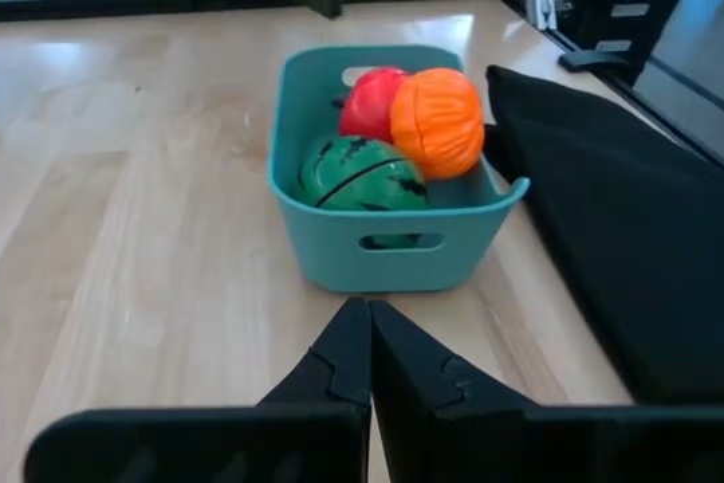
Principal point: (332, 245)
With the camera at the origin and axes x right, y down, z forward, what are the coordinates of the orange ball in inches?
1.8, -2.3, 7.6
